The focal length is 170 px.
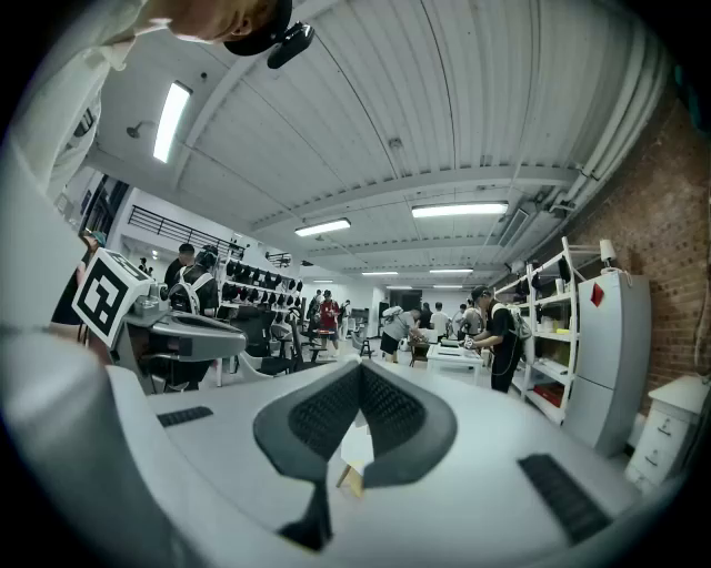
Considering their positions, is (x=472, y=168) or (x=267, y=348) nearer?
(x=472, y=168)

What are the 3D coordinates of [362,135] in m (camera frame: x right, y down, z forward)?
(0.006, -1.472, 1.397)

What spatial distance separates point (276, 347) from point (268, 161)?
2.541 m

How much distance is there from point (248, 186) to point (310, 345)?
13.339 feet

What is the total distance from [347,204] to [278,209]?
4.907 ft

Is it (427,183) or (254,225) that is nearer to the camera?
(427,183)

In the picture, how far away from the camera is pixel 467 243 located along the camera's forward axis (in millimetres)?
3132

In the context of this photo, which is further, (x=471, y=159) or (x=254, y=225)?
(x=254, y=225)

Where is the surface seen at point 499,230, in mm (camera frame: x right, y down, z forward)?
(2672, -959, 2641)

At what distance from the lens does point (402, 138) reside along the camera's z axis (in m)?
1.373

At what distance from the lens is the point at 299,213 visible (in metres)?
2.713

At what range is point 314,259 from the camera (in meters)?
4.904

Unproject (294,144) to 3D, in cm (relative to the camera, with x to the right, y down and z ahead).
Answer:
(-76.0, -152.7, 151.0)

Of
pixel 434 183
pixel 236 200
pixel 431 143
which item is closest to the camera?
pixel 431 143

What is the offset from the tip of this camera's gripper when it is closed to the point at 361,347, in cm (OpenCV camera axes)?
(-0.1, 117.1, 273.7)

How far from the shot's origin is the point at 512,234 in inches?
86.04

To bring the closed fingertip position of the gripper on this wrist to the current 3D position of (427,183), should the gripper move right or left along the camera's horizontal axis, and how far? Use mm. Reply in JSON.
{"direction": "right", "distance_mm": 777}

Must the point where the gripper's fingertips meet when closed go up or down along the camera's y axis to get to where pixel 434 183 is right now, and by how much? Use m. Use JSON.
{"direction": "up", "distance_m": 1.172}

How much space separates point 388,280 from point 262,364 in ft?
14.456

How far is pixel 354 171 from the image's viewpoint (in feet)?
6.275

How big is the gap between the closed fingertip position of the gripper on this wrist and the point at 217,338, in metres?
0.146

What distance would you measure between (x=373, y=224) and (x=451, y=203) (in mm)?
1680

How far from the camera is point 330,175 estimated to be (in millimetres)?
2014

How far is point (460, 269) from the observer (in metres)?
4.158

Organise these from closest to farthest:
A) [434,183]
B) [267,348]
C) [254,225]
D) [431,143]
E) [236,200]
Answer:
[431,143] → [434,183] → [267,348] → [236,200] → [254,225]

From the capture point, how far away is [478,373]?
1359mm

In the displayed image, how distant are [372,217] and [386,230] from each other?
0.518 meters
